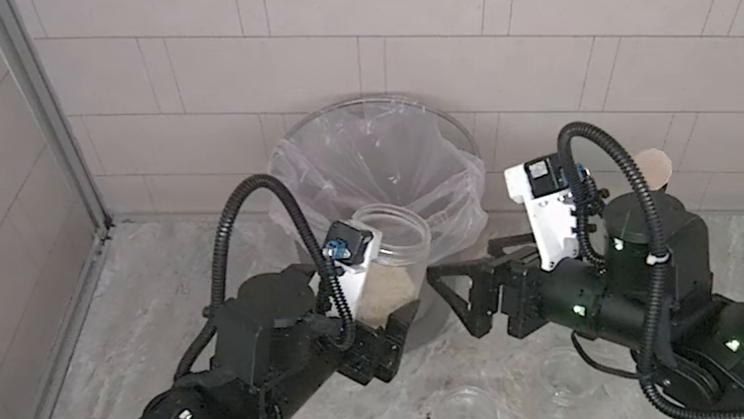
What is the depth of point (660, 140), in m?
1.16
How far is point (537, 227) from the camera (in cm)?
59.1
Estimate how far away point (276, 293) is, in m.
0.53
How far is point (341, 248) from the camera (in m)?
0.59
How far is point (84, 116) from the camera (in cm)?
110.8
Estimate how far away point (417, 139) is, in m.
0.99
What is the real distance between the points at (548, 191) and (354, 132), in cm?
47.5
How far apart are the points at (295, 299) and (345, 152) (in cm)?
50.3
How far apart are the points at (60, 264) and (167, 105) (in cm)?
28.9
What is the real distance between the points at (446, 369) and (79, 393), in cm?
50.7
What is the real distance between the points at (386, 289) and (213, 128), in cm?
54.8
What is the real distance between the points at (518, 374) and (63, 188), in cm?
77.3
